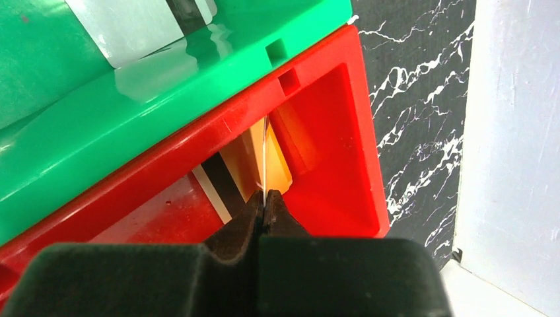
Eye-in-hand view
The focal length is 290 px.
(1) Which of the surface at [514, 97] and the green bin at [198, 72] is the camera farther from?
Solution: The surface at [514, 97]
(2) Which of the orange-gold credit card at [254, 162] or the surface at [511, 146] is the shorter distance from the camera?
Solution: The orange-gold credit card at [254, 162]
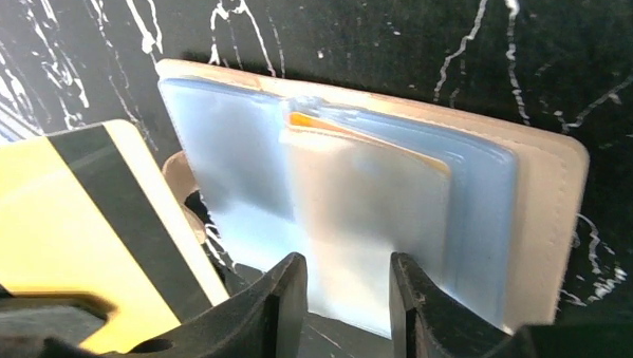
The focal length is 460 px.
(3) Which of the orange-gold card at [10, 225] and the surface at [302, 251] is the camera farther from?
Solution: The surface at [302, 251]
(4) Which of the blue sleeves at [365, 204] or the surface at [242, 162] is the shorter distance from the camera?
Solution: The blue sleeves at [365, 204]
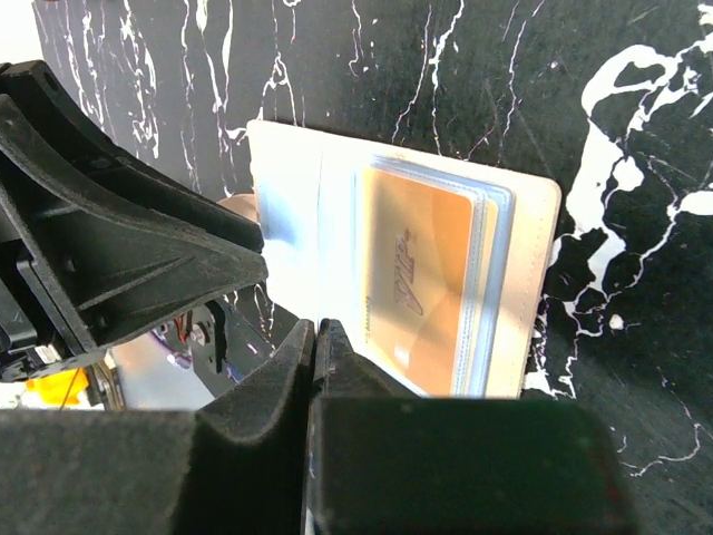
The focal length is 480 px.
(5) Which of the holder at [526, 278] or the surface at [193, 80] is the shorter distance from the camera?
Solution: The holder at [526, 278]
